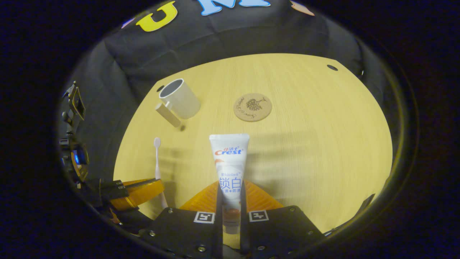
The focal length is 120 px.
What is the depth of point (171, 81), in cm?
51.5
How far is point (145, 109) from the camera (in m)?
0.454
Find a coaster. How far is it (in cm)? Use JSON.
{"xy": [253, 104], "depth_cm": 26.8}
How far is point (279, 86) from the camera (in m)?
0.285
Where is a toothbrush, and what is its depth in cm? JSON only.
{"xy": [157, 142], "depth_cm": 19.1}
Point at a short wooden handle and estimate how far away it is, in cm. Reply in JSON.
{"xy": [163, 110], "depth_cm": 21.1}
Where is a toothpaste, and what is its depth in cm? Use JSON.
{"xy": [229, 145], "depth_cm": 11.1}
